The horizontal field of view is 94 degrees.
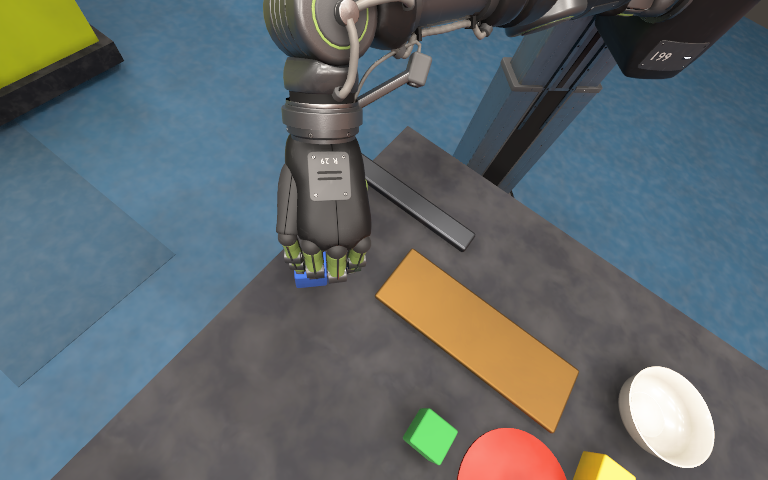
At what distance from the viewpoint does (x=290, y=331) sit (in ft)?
1.588

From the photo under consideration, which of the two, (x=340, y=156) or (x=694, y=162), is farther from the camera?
(x=694, y=162)

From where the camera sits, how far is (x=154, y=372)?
1218 millimetres

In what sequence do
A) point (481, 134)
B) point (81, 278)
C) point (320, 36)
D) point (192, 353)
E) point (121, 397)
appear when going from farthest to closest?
point (81, 278)
point (121, 397)
point (481, 134)
point (192, 353)
point (320, 36)

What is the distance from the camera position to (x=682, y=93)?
240.6 centimetres

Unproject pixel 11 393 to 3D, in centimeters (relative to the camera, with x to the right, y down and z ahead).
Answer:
(-118.0, 48.6, 113.0)

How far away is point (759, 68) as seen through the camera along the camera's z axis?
2705 mm

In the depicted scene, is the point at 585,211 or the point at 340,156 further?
the point at 585,211

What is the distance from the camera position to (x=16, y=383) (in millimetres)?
1140

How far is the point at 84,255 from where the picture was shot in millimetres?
1338

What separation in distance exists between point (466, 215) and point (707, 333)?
44.0 cm

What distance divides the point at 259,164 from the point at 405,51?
4.815 feet

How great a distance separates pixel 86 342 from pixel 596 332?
1.521 meters

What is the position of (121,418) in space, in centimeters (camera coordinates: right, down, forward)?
(-30.4, 20.7, 41.3)

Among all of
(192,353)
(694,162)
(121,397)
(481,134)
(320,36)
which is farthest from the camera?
(694,162)

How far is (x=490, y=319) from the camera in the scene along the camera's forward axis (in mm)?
522

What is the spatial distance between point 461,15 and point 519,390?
453 millimetres

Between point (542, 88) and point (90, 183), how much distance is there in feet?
5.605

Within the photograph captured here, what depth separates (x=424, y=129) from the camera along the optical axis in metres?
1.890

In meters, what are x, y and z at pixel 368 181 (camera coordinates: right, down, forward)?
(-0.026, -0.097, 0.593)

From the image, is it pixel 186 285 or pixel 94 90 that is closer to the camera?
pixel 186 285

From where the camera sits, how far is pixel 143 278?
1338mm

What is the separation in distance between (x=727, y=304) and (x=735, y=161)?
1047 millimetres
